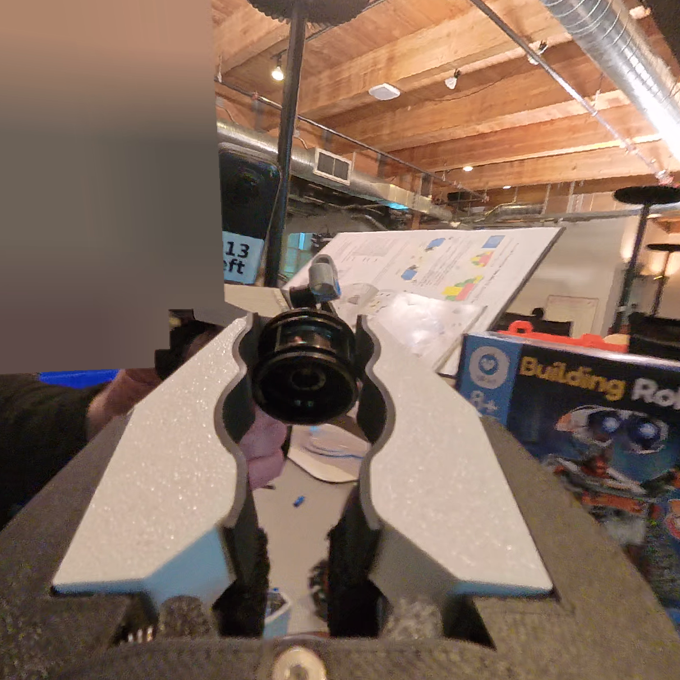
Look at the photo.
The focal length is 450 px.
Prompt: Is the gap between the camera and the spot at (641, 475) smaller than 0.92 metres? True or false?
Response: true

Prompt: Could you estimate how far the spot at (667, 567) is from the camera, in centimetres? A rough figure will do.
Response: 38 centimetres

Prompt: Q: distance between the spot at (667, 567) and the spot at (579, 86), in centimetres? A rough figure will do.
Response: 527 centimetres

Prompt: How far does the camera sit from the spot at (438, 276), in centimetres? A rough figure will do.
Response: 69 centimetres

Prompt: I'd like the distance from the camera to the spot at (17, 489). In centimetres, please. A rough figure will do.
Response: 35 centimetres

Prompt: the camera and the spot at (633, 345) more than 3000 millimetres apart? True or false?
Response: false

